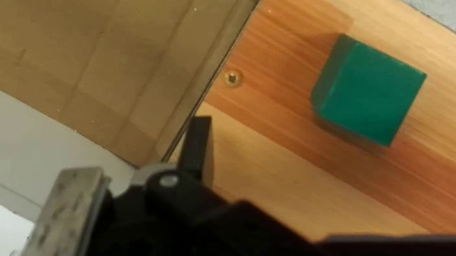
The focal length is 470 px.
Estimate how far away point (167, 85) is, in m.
0.292
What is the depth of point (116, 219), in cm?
11.0
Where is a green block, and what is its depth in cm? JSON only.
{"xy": [367, 87], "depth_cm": 17.1}
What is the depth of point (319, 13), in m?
0.193
